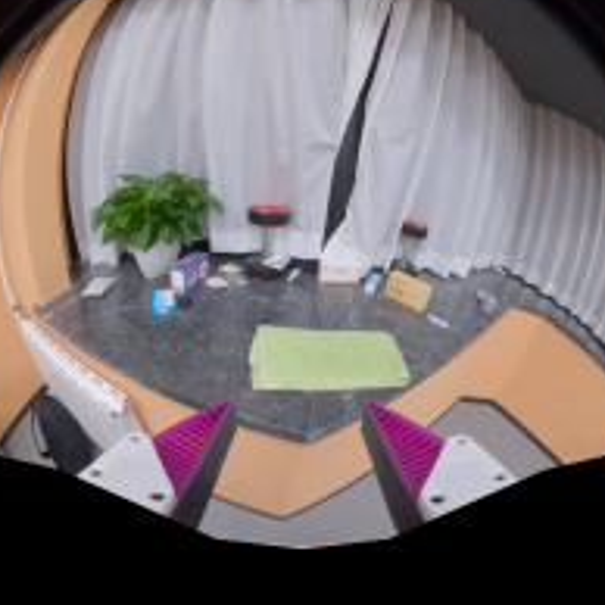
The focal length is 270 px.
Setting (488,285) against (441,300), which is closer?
(441,300)

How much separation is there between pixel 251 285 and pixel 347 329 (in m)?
0.39

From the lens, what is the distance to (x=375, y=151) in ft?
2.85

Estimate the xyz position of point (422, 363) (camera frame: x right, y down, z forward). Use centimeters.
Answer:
(34.9, 17.7, 72.8)

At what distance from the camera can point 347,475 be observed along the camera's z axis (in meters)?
0.95

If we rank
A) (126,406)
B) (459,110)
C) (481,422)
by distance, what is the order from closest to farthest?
(126,406)
(459,110)
(481,422)

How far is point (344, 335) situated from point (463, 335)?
0.48 meters

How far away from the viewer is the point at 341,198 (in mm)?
998

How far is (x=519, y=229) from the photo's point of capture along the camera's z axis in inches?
61.92

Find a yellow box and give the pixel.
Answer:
[410, 291]

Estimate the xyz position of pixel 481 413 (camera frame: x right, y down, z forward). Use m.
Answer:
(1.374, 0.850, 1.624)

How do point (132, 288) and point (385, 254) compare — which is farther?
point (385, 254)

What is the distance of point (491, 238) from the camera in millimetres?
1505

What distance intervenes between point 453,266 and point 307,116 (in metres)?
1.08

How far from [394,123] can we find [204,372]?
3.328ft

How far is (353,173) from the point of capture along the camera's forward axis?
95.3 centimetres

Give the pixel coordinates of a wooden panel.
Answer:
(32, 173)

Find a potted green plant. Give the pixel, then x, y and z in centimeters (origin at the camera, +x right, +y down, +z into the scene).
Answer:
[157,210], at (-46.1, -29.2, 74.5)

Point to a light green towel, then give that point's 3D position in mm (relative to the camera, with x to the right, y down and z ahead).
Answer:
(329, 357), at (67, 138, 681)

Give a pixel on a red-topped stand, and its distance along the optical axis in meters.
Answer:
[269, 229], 1.003 meters

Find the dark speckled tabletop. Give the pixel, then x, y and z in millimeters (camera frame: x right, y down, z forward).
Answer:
(188, 344), at (-300, 111, 673)

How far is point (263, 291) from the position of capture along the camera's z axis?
0.96m

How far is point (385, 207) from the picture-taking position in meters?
0.99
